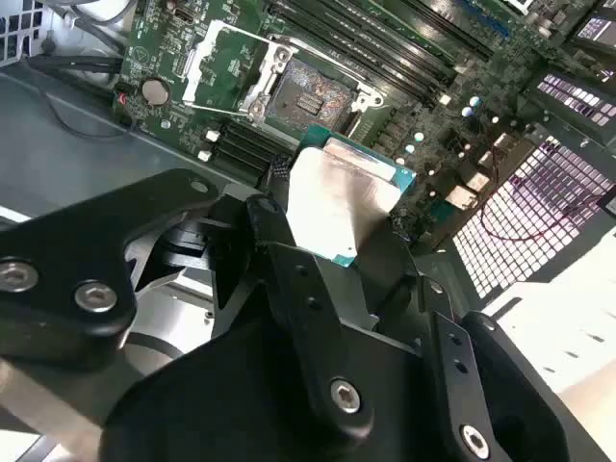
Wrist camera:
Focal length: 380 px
Looking through the camera, point (161, 138) is about 33.0cm away.
Looking through the camera, point (368, 248) is about 15.2cm away.
Looking through the camera, point (14, 196) is about 22.0cm away.
Looking through the camera, point (95, 287) is about 6.2cm away.
Looking through the camera, point (385, 83) is about 29.8cm away.
